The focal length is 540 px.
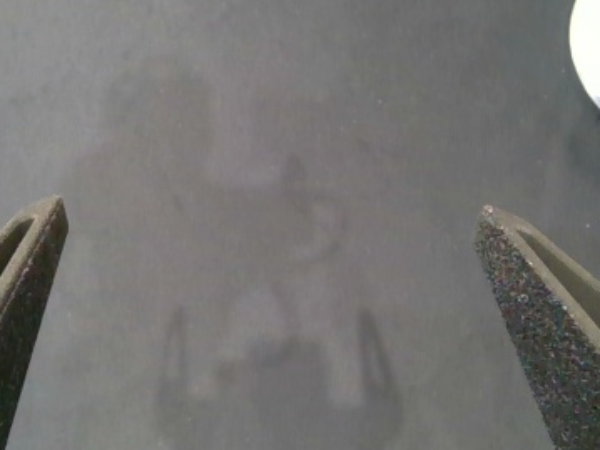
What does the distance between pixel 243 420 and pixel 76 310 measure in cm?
11.2

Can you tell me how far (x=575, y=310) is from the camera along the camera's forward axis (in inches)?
3.82

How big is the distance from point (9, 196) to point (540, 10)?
1.091 feet

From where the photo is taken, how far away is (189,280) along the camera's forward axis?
30.1 cm

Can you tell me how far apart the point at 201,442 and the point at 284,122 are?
0.186 meters

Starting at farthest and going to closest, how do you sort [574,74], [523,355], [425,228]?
[574,74]
[425,228]
[523,355]

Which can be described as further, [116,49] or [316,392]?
[116,49]

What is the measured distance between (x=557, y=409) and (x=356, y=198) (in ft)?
0.726

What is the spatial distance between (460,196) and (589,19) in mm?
128

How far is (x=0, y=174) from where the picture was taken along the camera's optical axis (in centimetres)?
30.1

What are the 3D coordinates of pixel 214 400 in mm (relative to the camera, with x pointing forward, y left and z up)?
(291, 47, -96)

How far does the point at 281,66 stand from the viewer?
0.326 m

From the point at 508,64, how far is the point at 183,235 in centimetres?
21.4

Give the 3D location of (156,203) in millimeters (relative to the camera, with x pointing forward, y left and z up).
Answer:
(306, 83, 13)

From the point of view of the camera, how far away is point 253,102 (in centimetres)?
32.0

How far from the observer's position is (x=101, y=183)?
0.306 metres

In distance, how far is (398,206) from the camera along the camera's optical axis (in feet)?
1.038

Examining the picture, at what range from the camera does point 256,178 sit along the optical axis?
0.313 m

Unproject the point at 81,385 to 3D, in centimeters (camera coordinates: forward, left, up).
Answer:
(28.6, 12.2, -8.9)

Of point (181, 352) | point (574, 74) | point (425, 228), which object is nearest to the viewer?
point (181, 352)

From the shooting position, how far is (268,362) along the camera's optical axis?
0.974ft

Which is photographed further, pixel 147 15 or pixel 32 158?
pixel 147 15

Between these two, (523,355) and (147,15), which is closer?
(523,355)
